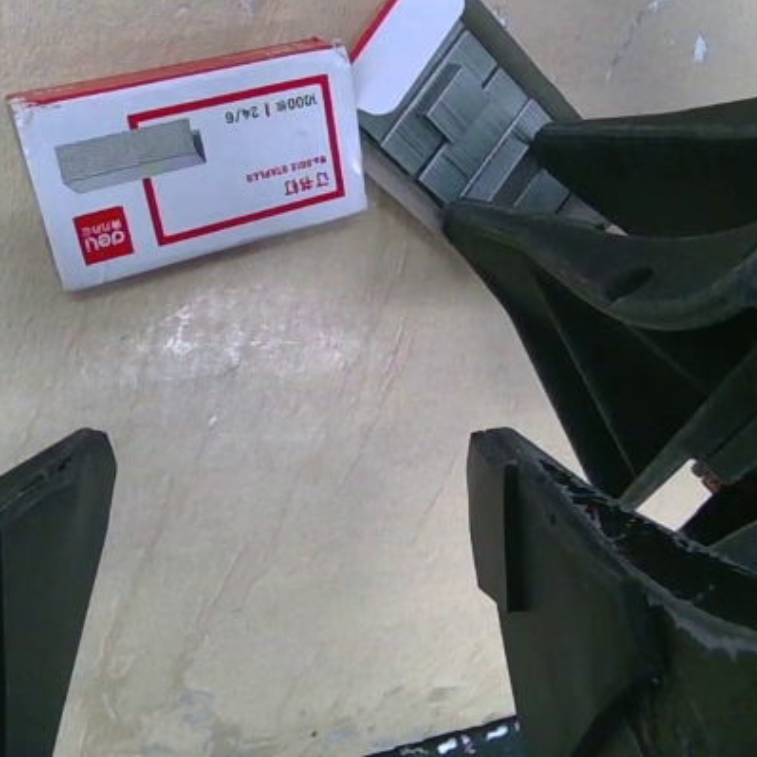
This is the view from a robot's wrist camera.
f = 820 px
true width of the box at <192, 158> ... 1.5 in
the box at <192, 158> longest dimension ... 2.7 in
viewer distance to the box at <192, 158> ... 6.5 in
